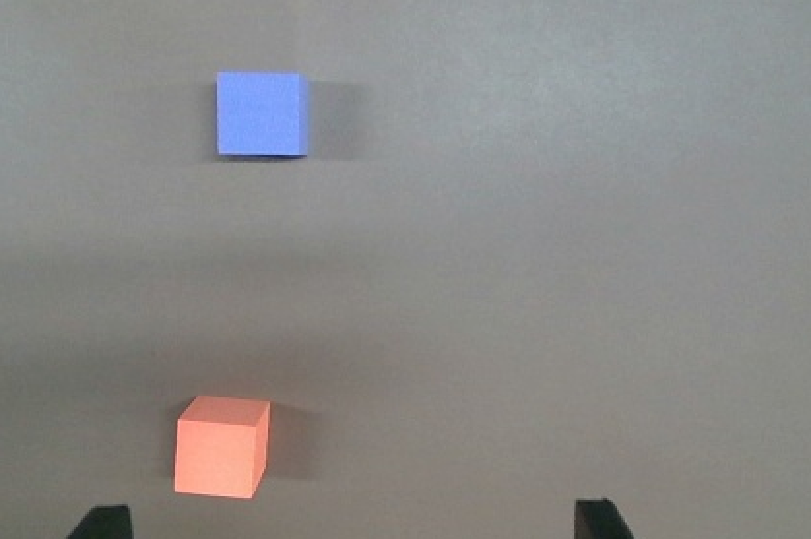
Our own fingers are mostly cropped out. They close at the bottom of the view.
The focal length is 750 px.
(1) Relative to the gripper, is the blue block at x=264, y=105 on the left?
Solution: yes
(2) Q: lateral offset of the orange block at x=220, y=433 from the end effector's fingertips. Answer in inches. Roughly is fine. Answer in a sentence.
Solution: The left/right gap between the gripper fingers and the orange block at x=220, y=433 measures 5 in to the left.
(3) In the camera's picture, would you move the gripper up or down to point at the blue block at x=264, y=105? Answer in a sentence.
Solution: For the jaws to point directly at the blue block at x=264, y=105, the camera frame direction is up.
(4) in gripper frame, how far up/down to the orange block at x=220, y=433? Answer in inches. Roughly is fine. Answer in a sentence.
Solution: The TCP, moving up or down in the gripper's frame to center on the orange block at x=220, y=433, needs to go 5 in down.
